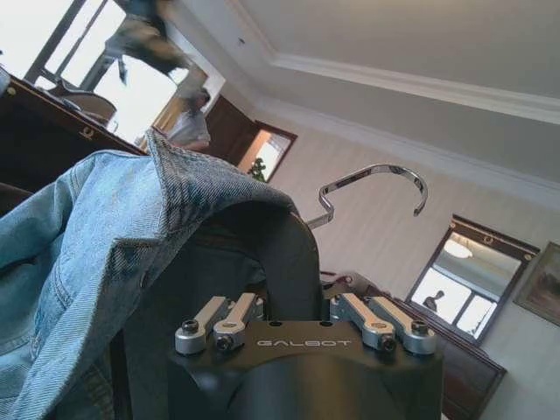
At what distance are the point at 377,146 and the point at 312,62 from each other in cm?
121.9

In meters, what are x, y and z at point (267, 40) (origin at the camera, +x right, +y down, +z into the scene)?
(-0.099, -1.954, 3.892)

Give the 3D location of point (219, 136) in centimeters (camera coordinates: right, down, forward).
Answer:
(-81.2, -107.0, 489.6)

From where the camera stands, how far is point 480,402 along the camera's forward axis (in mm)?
2414

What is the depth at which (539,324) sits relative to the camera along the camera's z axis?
2.76 meters

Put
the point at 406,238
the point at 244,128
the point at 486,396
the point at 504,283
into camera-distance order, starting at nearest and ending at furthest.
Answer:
the point at 486,396, the point at 504,283, the point at 406,238, the point at 244,128

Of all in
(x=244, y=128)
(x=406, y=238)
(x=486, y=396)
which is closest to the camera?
(x=486, y=396)

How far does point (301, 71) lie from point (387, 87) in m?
1.08

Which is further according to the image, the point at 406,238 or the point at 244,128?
the point at 244,128

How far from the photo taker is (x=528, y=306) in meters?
2.83

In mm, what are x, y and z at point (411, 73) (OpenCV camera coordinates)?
(1179, -1207, 2959)

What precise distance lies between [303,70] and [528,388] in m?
3.56

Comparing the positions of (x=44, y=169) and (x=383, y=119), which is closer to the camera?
(x=44, y=169)

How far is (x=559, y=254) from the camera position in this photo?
9.319 ft

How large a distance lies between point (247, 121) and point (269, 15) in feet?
6.11

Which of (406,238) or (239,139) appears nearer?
(406,238)

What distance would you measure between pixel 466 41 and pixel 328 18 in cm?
114.8

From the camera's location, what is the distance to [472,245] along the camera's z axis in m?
3.18

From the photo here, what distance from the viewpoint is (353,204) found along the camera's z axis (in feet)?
13.06

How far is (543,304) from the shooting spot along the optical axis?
278.2 centimetres

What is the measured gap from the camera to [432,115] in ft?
10.24

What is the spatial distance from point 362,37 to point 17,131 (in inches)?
107.80

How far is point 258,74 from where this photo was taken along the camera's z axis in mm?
4606
